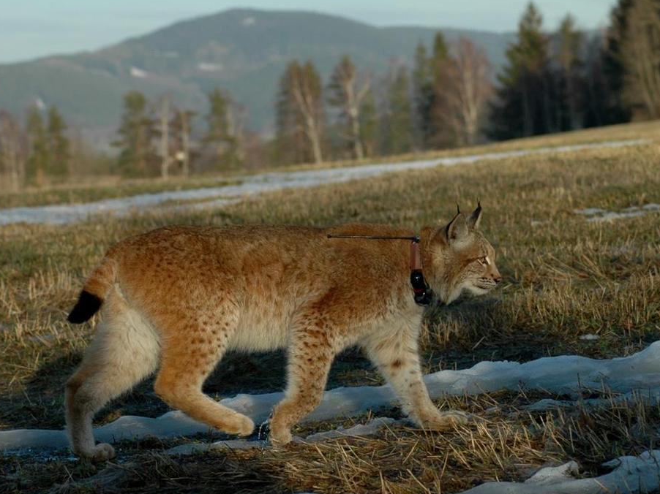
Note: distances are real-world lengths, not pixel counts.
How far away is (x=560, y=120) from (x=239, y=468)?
71.8 m

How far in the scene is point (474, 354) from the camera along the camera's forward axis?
697cm

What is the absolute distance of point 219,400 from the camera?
6.33 meters

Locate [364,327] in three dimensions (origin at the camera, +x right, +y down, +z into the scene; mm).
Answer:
(221, 524, 5598)

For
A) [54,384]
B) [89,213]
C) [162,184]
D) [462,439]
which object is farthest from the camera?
[162,184]

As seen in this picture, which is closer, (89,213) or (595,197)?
(595,197)

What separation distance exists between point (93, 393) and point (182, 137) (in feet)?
213

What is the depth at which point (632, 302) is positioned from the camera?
23.7 feet

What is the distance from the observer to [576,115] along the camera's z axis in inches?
2872

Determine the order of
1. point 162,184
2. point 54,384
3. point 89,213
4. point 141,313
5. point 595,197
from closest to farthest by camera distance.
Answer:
point 141,313, point 54,384, point 595,197, point 89,213, point 162,184

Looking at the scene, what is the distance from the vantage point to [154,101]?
236 ft

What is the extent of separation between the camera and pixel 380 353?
578 centimetres

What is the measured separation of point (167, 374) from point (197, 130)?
66403 mm

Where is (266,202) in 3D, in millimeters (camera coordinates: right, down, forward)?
(-1332, -948, 18205)

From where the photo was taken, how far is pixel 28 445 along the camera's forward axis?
18.4 ft

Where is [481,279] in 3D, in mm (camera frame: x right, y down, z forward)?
(1099, 237, 6267)

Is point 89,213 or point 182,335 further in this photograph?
point 89,213

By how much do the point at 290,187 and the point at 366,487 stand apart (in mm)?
20363

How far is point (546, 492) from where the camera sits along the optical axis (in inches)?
151

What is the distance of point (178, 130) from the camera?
6870 centimetres

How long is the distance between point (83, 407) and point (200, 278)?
107cm

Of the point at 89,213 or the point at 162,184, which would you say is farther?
the point at 162,184

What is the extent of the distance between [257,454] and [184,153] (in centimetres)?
6371
